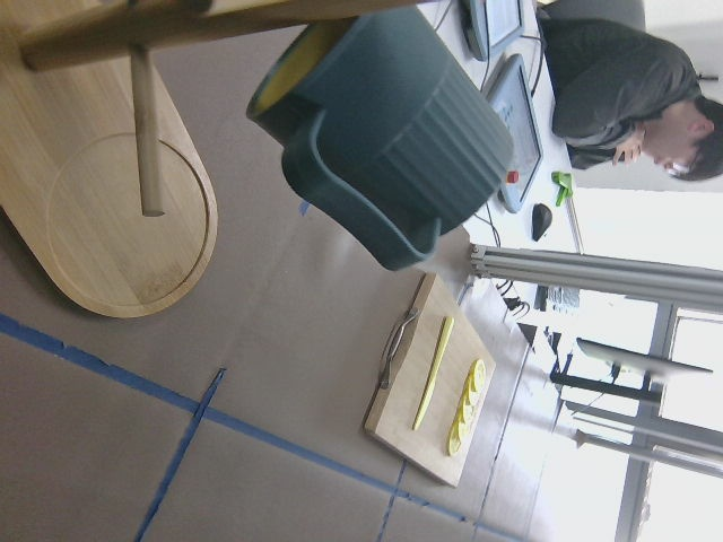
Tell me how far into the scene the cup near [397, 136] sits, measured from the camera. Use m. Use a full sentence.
In camera coordinates, the cup near [397, 136] has a depth of 0.218 meters.
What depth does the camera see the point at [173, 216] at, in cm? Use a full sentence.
In camera coordinates, the point at [173, 216] has a depth of 39.6 centimeters.
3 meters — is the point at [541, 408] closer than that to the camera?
Yep.
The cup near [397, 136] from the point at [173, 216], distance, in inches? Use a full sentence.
The distance of the cup near [397, 136] from the point at [173, 216] is about 9.3 inches.
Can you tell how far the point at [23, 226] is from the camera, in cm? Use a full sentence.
The point at [23, 226] appears at a camera distance of 31.3 centimeters.
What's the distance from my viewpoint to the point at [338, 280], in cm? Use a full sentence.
In camera coordinates, the point at [338, 280] has a depth of 58.2 centimeters.
